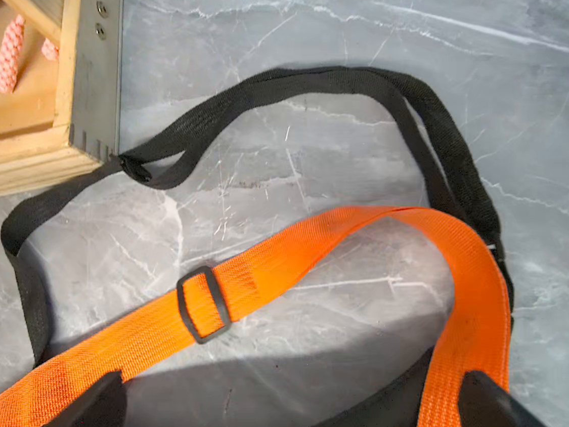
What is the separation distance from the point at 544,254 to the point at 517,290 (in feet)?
0.093

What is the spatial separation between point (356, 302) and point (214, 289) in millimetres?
97

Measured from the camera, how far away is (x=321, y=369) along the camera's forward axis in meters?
0.223

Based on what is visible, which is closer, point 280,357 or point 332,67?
point 280,357

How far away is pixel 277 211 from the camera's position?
0.825 feet

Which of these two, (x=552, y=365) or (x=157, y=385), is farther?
(x=157, y=385)

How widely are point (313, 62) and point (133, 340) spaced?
0.237m

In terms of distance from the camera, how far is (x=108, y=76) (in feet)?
0.942

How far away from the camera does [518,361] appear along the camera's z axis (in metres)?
0.203

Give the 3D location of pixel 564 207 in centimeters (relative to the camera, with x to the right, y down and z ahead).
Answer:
(18.1, -0.4, 21.6)

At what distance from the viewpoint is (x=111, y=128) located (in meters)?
0.280

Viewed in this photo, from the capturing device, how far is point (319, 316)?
0.230 meters

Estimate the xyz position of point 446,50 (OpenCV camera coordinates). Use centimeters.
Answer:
(12.5, -11.7, 25.4)

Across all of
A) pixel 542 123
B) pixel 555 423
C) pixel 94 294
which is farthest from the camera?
pixel 94 294

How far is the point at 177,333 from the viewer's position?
0.241 meters

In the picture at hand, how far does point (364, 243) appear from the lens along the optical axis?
9.23 inches

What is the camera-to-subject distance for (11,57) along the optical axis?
0.975ft

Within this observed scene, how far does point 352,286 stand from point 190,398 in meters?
0.128

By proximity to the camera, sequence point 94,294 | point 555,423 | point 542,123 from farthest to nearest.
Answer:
point 94,294, point 542,123, point 555,423

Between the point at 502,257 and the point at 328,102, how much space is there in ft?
0.513

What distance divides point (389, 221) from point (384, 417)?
0.359ft

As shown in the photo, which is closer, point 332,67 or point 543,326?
point 543,326

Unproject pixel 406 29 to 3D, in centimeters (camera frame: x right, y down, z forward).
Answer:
(9.8, -13.8, 26.4)
